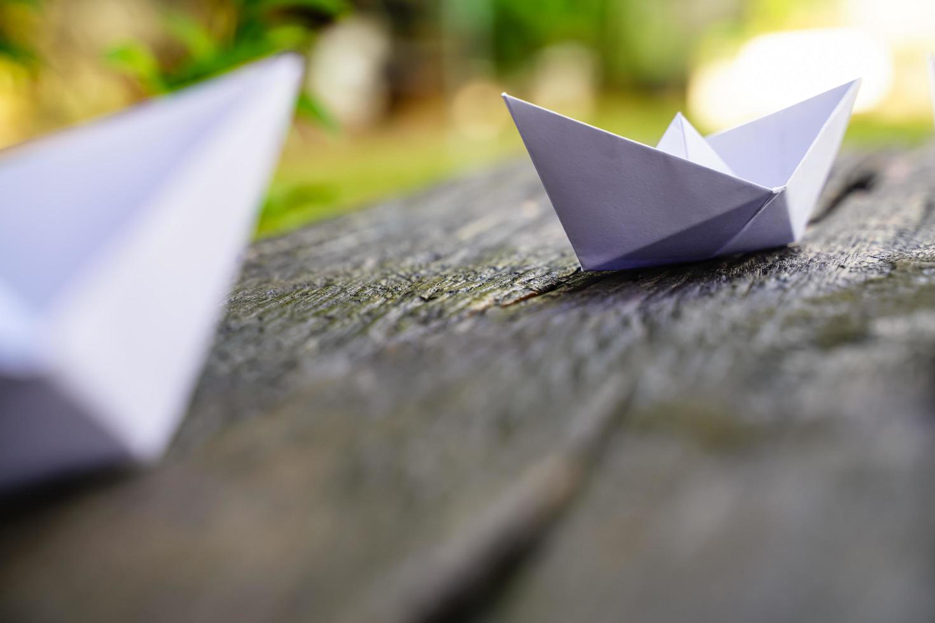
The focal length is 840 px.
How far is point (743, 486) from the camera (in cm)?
14.6
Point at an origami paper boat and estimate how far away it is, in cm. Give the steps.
Position in the image: (685, 181)
Endpoints: (548, 192), (829, 170)
Size in the image = sqrt((829 - 548)**2 + (192 - 170)**2) = 282 px
True size ~ 8.0 cm
Depth = focal length * true size / size in the image = 840 * 8.0 / 282 = 23.8 cm
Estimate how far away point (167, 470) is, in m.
0.162
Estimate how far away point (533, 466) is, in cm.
15.3
